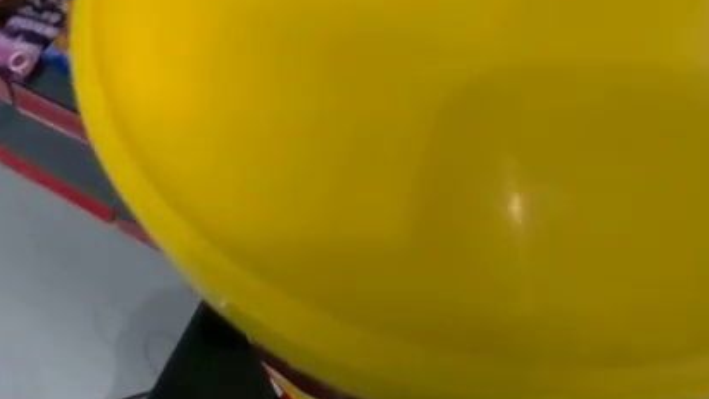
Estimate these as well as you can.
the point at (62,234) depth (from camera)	130 cm
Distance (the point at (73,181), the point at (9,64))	44 cm
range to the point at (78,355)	120 cm
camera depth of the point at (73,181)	123 cm
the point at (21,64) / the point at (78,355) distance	65 cm
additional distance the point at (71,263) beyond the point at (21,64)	44 cm
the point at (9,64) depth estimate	84 cm
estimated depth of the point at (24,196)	135 cm
